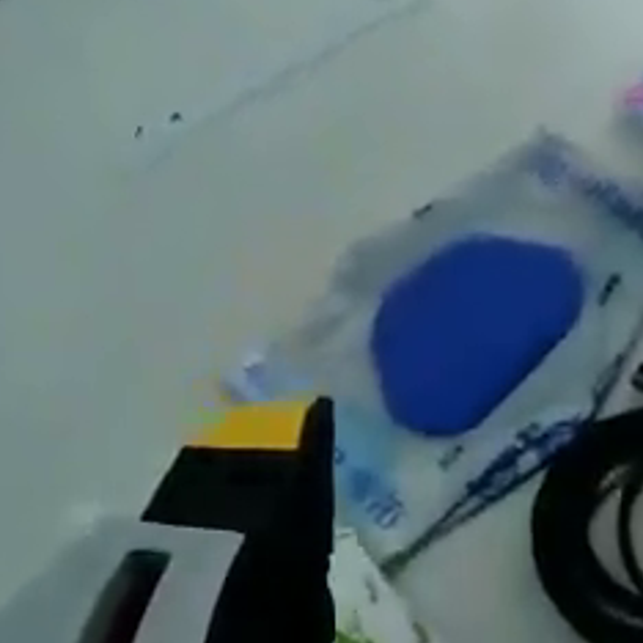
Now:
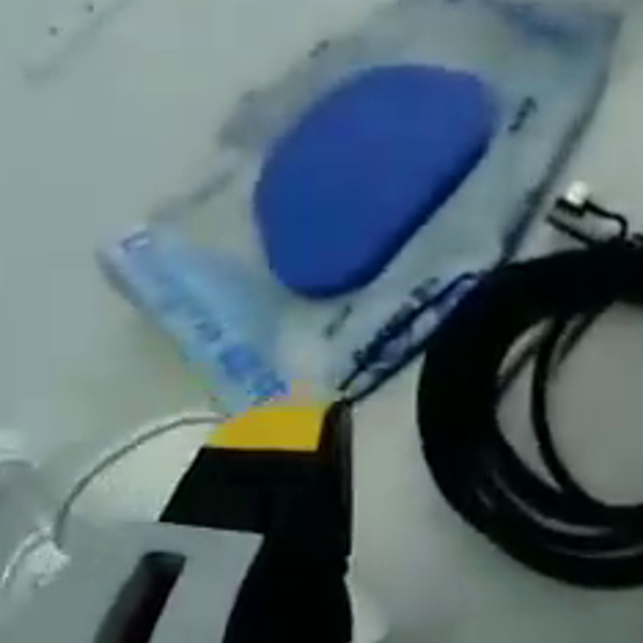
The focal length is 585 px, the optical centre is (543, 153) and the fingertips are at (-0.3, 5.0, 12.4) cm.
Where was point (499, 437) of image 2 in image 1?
[590, 551]
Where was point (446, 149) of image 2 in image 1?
[543, 315]
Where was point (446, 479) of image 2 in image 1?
[549, 583]
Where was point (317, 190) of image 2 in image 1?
[430, 340]
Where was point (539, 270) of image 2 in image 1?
[624, 422]
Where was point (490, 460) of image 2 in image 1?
[583, 570]
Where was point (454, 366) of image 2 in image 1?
[559, 498]
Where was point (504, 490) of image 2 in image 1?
[594, 593]
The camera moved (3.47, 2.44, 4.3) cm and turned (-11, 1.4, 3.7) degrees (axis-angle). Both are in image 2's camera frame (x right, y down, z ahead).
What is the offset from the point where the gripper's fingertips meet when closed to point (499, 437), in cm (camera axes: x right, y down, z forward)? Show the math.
Match in image 1: (590, 551)
Lens distortion: too large to triangulate
Depth by eye: about 16.5 cm
Right of the camera: about -1.4 cm
Down from the camera: about 8.7 cm
Offset = (right, down, depth) - fingertips = (-1.4, 8.7, 16.5) - (-0.3, 5.0, 12.4) = (-1.1, 3.7, 4.1) cm
Between the fingers? no
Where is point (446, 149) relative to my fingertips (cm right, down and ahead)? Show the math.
Match in image 1: (543, 315)
Lens distortion: small
Without the rotation = (543, 315) rotated by (11, -1.4, -3.7) degrees = (535, 199)
Disparity in x = 535 - 446 = 89 px
Pixels from centre = 535 - 543 = -8 px
Depth = (focal length * move right - pixels from centre * move ahead) / disparity = (585 * 3.47 - (-8) * 4.3) / 89 = (2029.95 - (-34.4)) / 89 = 2064.35 / 89 = 23.2 cm
Right of the camera = (x - centre x) * depth / focal length = (446 - 543) * 23.2 / 585 = -3.8 cm
Down from the camera = (y - centre y) * depth / focal length = (149 - 153) * 23.2 / 585 = -0.2 cm
Offset = (right, down, depth) - fingertips = (-3.8, -0.2, 23.2) - (-0.3, 5.0, 12.4) = (-3.5, -5.2, 10.8) cm
Between the fingers? no
